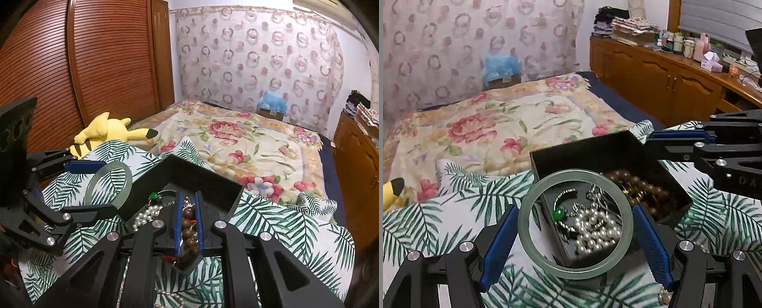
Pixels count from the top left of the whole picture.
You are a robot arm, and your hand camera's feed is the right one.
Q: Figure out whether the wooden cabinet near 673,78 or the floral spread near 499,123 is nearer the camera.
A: floral spread
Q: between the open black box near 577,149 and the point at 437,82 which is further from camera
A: point at 437,82
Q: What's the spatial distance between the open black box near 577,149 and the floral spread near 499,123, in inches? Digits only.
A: 30.8
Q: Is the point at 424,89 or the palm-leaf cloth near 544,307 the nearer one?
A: palm-leaf cloth near 544,307
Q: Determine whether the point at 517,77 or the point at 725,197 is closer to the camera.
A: point at 725,197
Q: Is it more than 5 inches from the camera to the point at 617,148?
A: Yes
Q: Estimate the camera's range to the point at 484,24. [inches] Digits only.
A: 55.5
